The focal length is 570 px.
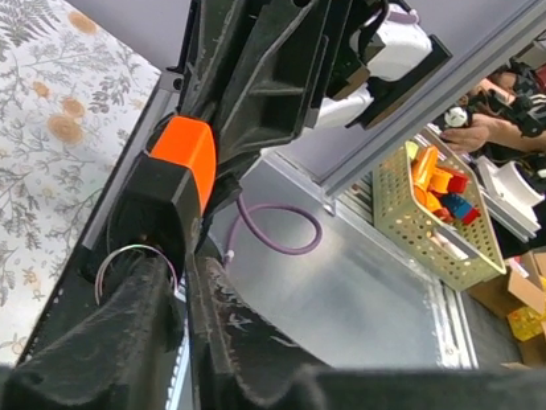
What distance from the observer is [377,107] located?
0.627 meters

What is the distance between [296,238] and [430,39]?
11.28 inches

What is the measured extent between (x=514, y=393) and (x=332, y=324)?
66.1 centimetres

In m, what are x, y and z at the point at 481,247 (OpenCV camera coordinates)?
(0.341, 0.071, 1.008)

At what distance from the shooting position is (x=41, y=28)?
2.117 ft

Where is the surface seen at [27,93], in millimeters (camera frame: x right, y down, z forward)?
(-256, -117, 561)

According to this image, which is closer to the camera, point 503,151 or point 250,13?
point 250,13

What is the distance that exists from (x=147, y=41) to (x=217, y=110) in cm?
61.9

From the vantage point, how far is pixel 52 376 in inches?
2.62

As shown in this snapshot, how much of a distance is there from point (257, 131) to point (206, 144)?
0.262 feet

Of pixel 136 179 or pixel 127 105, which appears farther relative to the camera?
pixel 127 105

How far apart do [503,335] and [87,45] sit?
3027 mm

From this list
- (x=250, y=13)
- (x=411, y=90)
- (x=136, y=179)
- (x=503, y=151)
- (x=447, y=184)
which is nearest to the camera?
(x=136, y=179)

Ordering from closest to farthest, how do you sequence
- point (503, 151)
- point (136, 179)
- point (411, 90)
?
1. point (136, 179)
2. point (411, 90)
3. point (503, 151)

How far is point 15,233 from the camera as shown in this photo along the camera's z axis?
1.474ft

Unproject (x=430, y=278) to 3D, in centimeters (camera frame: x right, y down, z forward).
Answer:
(24.3, 11.6, 94.7)

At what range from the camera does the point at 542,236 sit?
4.842 ft

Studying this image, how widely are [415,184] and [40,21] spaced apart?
0.620 m

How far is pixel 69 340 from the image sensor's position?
84 millimetres

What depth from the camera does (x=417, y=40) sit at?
56.4 cm

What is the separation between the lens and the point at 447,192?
3.570 feet

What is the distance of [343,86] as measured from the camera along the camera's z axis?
1.335 feet

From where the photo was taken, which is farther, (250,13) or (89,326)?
(250,13)
